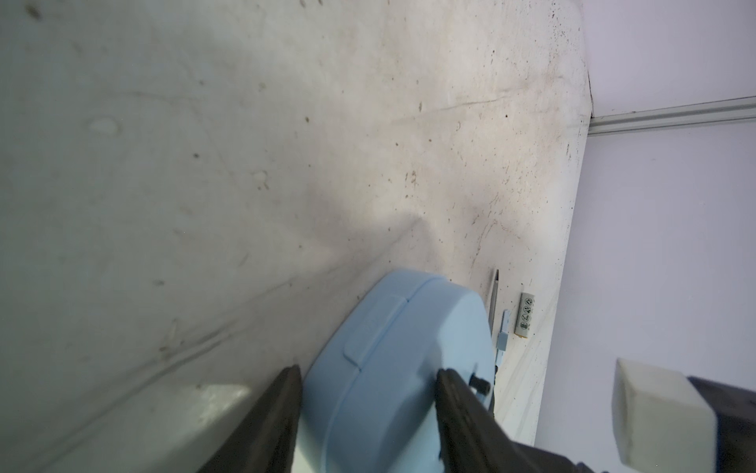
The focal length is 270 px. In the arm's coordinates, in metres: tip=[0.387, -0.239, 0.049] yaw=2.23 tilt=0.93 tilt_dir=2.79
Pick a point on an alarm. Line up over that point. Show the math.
Alarm: at (389, 348)
Going straight down, the gripper lands at: (372, 384)
Offset right in the picture ≈ 0.003 m
Offset up in the picture ≈ 0.013 m
Picture right, in the arm's axes = (cos(yaw), sin(yaw)) = (cos(2.23), sin(2.23)) = (-0.612, 0.790)
Picture up, in the arm's axes = (-sin(yaw), cos(yaw)) = (-0.790, -0.612)
Move = offset right · picture right + offset up · picture up = 0.003 · (-0.612, 0.790) + 0.013 · (-0.790, -0.612) = (-0.012, -0.006) m
New position = tip + move = (0.387, -0.239) + (-0.012, -0.006) = (0.375, -0.245) m
Length of the move = √((-0.012)² + (-0.006)²) = 0.013 m
Lined up to begin with (within 0.02 m)? 0.013 < 0.02, so yes
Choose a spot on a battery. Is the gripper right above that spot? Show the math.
Battery: at (525, 315)
Going straight down, the gripper lands at: (372, 384)
Offset right in the picture ≈ 0.285 m
Offset up in the picture ≈ -0.050 m (as if seen from straight overhead; perspective puts the point's pixel above the landing spot)
Picture right, in the arm's axes = (cos(yaw), sin(yaw)) = (cos(2.23), sin(2.23)) = (-0.612, 0.790)
Picture up, in the arm's axes = (-sin(yaw), cos(yaw)) = (-0.790, -0.612)
Move = offset right · picture right + offset up · picture up = 0.285 · (-0.612, 0.790) + (-0.050) · (-0.790, -0.612) = (-0.135, 0.256) m
New position = tip + move = (0.387, -0.239) + (-0.135, 0.256) = (0.252, 0.017) m
Length of the move = √((-0.135)² + 0.256²) = 0.289 m
Lined up (within 0.02 m)? 0.289 ≥ 0.02, so no
